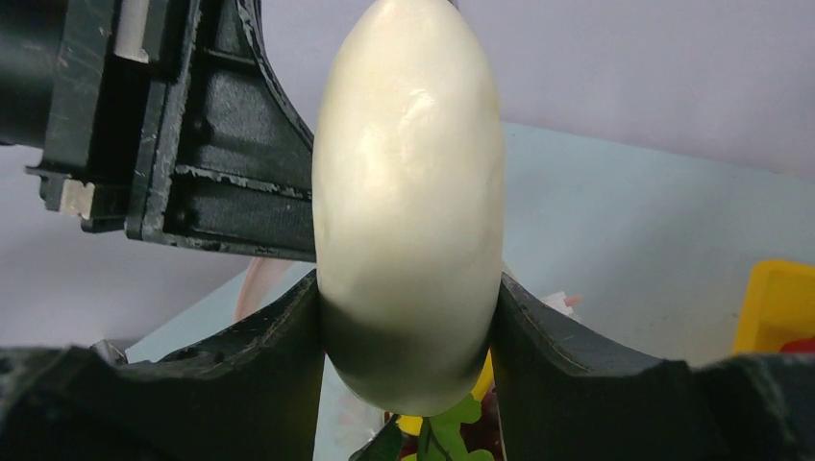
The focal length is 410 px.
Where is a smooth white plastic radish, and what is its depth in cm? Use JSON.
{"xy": [408, 138], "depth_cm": 9.8}
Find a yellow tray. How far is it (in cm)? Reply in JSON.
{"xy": [777, 322], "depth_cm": 34.6}
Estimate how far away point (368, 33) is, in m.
0.10
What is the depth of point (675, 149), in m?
0.59
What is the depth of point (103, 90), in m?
0.11
